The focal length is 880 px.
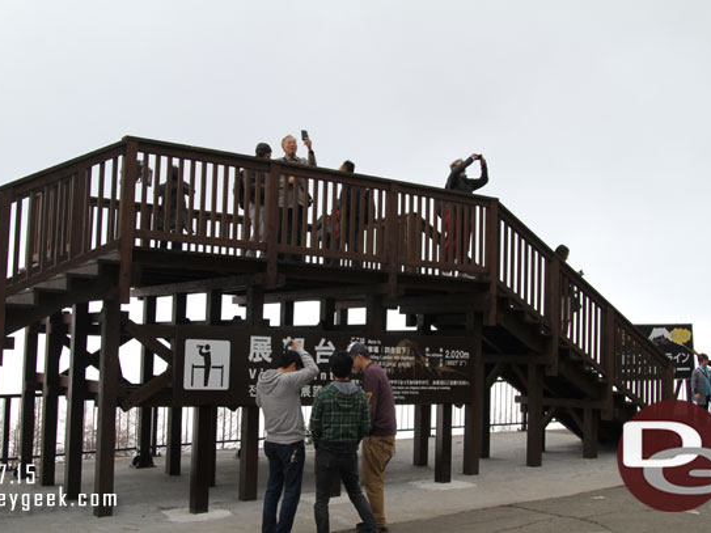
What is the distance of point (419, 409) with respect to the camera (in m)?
14.1

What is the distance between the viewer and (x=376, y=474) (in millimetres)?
8661

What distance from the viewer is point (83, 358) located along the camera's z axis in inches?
448

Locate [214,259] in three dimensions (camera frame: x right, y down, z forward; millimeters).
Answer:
(-1669, -77, 10371)

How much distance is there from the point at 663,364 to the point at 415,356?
18.5ft

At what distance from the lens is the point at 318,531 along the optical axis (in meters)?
7.98

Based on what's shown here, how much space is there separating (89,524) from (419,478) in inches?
205

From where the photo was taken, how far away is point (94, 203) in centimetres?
1232

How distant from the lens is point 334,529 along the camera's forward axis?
9255 millimetres

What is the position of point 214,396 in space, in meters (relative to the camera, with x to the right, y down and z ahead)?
(-1.70, 1.56, 10.54)

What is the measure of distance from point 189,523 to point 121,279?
281cm

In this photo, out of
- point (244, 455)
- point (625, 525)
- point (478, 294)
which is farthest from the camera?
point (478, 294)

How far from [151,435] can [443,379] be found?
17.4 feet

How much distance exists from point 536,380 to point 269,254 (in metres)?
5.64

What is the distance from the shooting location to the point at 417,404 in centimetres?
1242

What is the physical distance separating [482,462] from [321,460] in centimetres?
732

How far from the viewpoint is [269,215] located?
10.6m

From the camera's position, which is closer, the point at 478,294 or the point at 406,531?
the point at 406,531

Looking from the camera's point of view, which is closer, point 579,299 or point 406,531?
point 406,531

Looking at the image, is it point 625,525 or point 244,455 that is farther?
point 244,455

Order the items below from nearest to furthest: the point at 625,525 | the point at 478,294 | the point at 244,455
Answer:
the point at 625,525, the point at 244,455, the point at 478,294

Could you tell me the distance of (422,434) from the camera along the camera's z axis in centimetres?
1427

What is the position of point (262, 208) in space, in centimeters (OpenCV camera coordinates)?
(-116, -72, 1101)
